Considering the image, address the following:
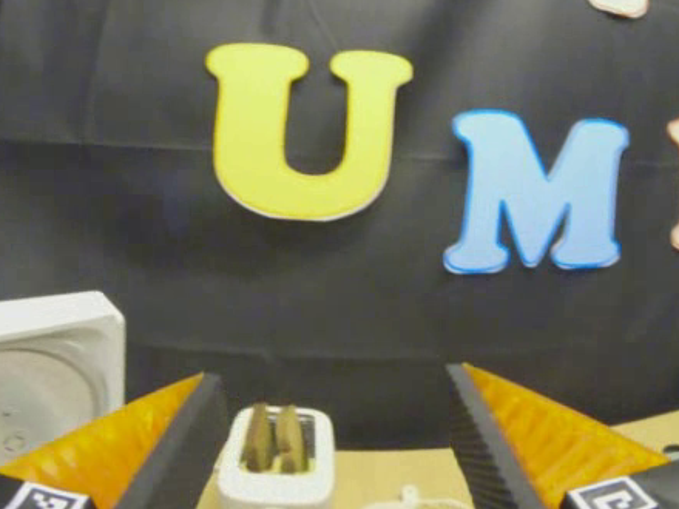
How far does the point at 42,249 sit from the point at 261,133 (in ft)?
1.628

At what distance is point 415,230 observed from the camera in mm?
850

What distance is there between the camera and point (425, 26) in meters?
0.783

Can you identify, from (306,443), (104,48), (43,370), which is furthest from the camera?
(104,48)

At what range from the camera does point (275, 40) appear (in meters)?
0.782

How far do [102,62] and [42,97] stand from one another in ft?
0.481

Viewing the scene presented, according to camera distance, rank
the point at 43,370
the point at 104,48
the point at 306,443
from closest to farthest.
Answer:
the point at 43,370 < the point at 306,443 < the point at 104,48

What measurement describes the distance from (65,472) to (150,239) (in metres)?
0.797

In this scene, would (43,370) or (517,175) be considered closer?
(43,370)

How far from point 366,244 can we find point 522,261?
291 mm

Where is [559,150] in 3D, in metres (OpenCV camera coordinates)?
(0.411, -0.205, 0.830)

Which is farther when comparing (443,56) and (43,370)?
(443,56)

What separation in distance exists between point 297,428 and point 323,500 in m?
0.129

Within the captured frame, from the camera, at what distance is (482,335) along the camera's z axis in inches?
34.99

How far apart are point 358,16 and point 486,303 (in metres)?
0.638

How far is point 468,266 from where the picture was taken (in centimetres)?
86.8

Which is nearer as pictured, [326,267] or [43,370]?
[43,370]

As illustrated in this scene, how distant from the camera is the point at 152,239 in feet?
2.733

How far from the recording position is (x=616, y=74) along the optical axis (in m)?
0.796

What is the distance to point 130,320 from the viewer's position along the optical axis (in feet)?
2.810

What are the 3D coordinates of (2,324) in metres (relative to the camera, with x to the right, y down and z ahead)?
(-0.244, 0.071, 0.299)

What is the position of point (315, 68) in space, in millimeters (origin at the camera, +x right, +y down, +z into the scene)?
(-41, -366, 799)

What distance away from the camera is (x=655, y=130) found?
81.5cm
